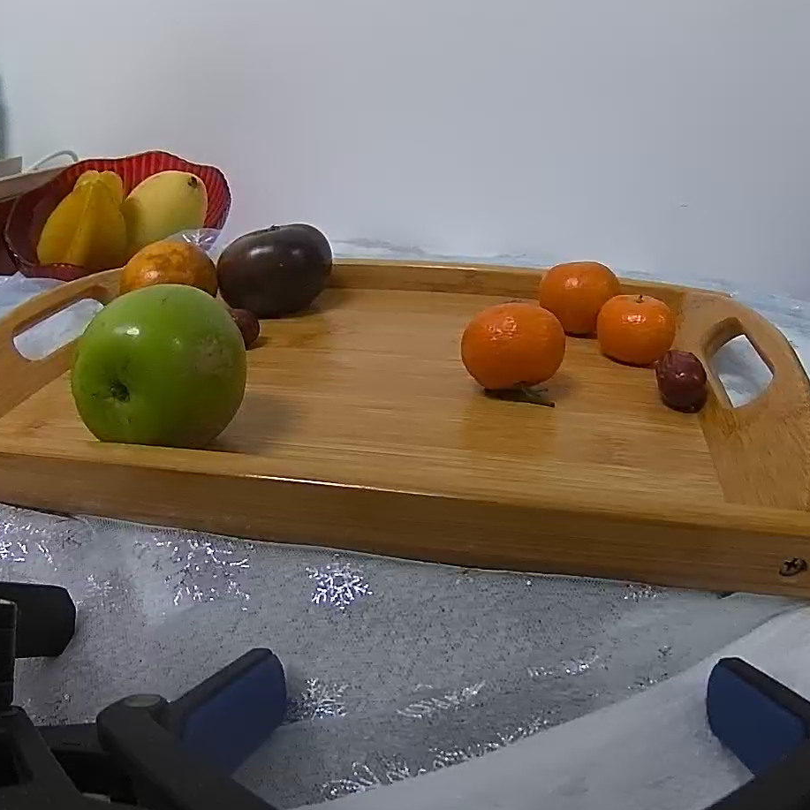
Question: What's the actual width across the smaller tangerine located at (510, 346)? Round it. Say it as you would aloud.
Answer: Four centimetres

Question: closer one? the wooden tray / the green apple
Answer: The green apple

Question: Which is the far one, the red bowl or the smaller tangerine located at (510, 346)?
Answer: The red bowl

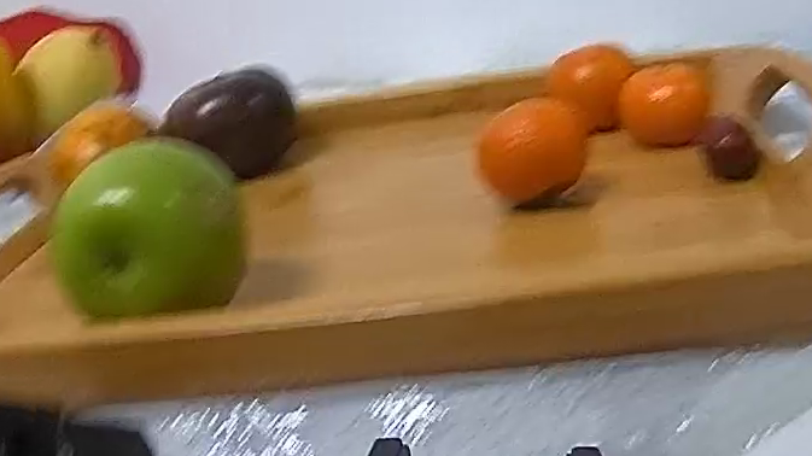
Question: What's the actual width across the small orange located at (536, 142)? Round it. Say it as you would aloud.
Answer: Four centimetres

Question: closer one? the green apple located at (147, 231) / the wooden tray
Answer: The green apple

